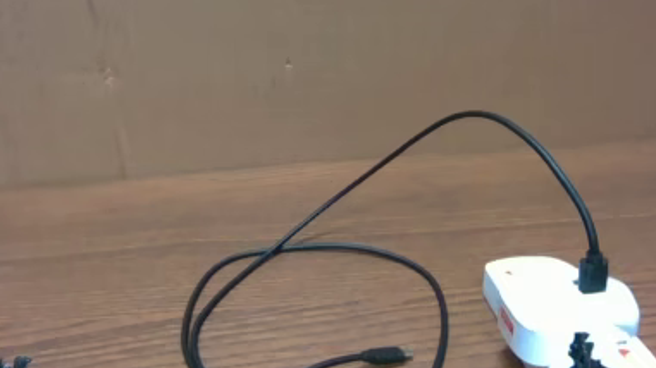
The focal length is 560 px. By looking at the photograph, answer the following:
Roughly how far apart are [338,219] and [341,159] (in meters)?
0.139

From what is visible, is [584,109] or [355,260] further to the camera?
[584,109]

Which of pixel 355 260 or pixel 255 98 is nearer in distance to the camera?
pixel 355 260

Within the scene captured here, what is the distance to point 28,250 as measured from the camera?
496 millimetres

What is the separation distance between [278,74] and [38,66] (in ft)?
0.832

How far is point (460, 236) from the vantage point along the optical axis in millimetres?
484

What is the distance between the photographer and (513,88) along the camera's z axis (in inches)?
24.60

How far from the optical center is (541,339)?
0.988 ft

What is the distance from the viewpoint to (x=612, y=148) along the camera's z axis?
2.086ft

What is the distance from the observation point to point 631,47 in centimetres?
61.5

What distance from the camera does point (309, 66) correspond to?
0.597 m

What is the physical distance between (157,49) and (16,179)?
0.231 m

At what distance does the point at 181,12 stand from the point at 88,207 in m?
0.222

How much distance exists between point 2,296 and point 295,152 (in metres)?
0.328

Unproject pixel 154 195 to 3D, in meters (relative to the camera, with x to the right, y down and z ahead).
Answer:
(-0.185, 0.012, 0.583)

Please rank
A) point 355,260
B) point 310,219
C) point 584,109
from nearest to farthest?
point 355,260 < point 310,219 < point 584,109

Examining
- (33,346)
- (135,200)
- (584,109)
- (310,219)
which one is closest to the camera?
(33,346)

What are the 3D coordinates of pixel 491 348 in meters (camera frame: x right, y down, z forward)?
(0.103, 0.104, 0.360)

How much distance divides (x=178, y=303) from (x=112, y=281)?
0.069 metres

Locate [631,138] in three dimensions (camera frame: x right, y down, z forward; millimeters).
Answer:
(347, -52, 659)

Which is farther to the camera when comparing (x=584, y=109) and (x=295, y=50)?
(x=584, y=109)

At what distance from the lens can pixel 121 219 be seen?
0.539m

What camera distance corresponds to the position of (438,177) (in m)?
0.588
